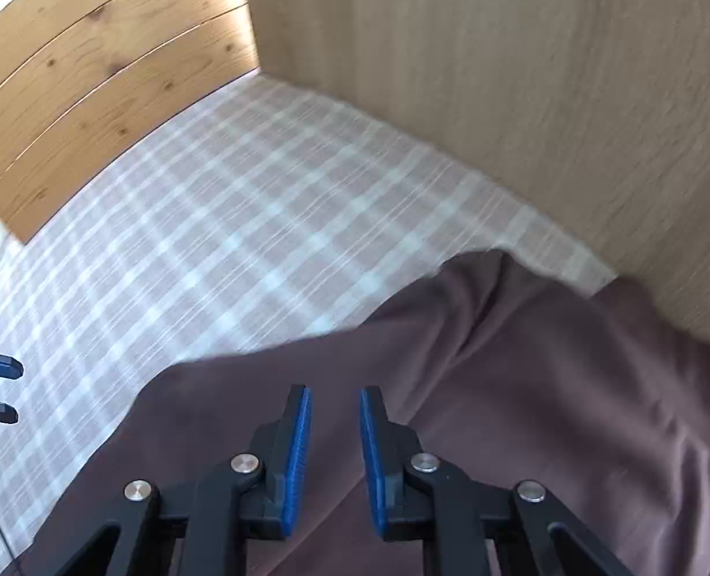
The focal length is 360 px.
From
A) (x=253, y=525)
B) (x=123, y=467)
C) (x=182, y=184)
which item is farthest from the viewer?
(x=182, y=184)

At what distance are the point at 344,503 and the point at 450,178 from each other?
269mm

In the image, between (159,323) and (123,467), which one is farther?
(159,323)

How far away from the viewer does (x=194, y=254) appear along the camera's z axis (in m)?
0.28

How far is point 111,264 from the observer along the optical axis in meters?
0.29

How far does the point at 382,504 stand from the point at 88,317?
327mm

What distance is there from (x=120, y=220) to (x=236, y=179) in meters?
0.14

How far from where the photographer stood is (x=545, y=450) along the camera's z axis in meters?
0.18

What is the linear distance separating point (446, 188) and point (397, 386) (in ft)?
0.60

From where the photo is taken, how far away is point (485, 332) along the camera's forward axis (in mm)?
219

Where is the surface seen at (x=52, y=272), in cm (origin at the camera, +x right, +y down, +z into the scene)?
(-35.3, -2.2, 30.5)

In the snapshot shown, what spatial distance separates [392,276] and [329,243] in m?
0.06

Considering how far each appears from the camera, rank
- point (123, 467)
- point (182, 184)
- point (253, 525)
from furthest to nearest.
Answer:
point (182, 184) > point (123, 467) > point (253, 525)

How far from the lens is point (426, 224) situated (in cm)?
27.8

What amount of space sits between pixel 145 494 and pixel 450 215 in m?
0.28

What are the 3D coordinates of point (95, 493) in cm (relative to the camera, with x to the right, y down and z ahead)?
(-18.3, 14.6, 17.1)

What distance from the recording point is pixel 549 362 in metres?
0.20

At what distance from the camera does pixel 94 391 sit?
0.771 feet

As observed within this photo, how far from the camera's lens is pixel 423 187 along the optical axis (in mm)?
298

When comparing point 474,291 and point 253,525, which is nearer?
point 253,525

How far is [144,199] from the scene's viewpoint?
33.0 centimetres

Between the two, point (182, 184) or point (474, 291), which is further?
point (182, 184)

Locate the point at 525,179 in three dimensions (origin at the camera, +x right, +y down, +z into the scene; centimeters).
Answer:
(15.0, -9.6, 27.8)
